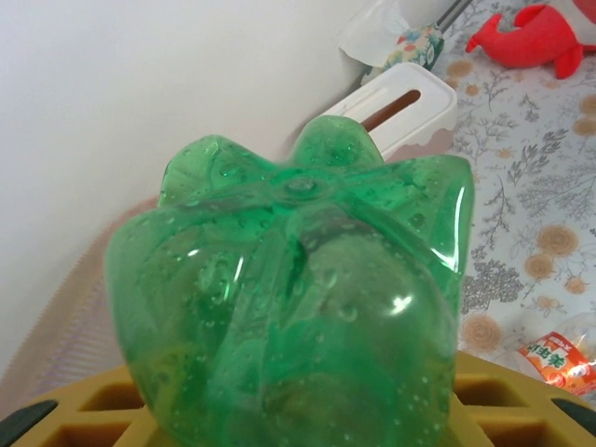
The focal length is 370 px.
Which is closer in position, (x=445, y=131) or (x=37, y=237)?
(x=37, y=237)

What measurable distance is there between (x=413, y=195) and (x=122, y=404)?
2.62 inches

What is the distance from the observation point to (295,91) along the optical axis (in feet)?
1.841

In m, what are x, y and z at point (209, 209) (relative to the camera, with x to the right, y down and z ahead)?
(-0.015, -0.003, 0.067)

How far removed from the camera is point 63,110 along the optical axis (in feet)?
1.176

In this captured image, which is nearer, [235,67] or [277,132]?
[235,67]

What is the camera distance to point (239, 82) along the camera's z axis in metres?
0.484

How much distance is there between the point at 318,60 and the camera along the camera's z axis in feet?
1.847

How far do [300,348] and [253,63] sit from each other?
1.607 feet

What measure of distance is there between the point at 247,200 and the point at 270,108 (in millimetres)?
503

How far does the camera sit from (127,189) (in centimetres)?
44.7

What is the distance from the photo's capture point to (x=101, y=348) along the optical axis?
29.8cm

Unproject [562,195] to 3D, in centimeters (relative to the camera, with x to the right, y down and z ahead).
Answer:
(34.0, -3.6, 45.9)

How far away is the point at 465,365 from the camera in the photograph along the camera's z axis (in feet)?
0.240

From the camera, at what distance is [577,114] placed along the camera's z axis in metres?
0.502

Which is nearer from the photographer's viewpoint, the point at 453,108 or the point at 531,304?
the point at 531,304
